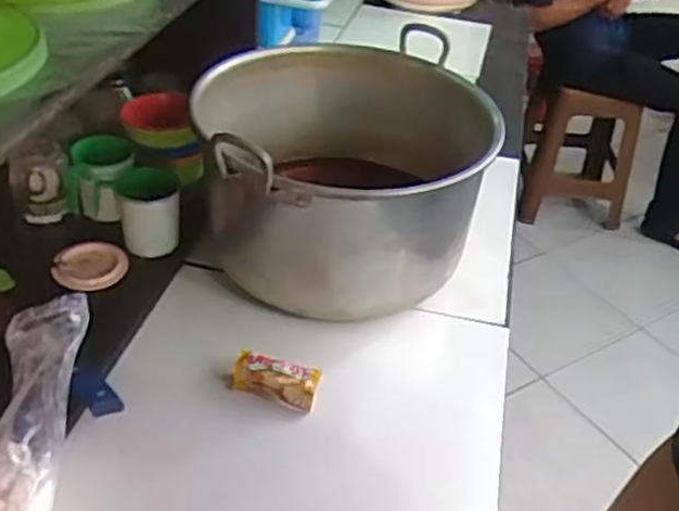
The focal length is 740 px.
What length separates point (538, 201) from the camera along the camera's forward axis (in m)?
2.810

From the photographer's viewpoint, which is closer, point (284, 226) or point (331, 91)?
point (284, 226)

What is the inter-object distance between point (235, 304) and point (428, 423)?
0.267 m

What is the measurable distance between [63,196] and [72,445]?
352mm

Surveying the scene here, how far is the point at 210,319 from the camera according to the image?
32.52 inches

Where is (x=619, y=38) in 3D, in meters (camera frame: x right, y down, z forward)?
(0.874, -0.676, 2.277)

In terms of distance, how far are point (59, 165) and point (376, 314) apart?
427 millimetres

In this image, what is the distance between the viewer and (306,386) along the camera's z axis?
0.743 meters

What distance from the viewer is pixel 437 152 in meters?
1.013

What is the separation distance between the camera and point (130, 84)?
107.0 cm

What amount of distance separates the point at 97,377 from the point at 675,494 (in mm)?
533

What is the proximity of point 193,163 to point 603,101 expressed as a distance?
1911 mm

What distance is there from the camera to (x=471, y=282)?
88.6cm

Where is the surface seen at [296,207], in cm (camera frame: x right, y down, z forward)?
(-4.2, -4.7, 73.2)

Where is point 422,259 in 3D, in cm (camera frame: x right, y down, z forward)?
(9.3, 0.5, 82.5)

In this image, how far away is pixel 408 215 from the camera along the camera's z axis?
29.23 inches

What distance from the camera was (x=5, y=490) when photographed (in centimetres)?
56.8

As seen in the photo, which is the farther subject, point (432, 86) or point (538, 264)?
point (538, 264)

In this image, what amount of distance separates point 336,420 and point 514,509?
1.029 metres

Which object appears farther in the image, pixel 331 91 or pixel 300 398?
pixel 331 91

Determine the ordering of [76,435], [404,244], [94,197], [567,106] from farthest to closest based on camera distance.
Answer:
[567,106]
[94,197]
[404,244]
[76,435]

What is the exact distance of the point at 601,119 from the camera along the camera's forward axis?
8.702 feet

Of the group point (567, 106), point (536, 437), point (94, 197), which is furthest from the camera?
point (567, 106)
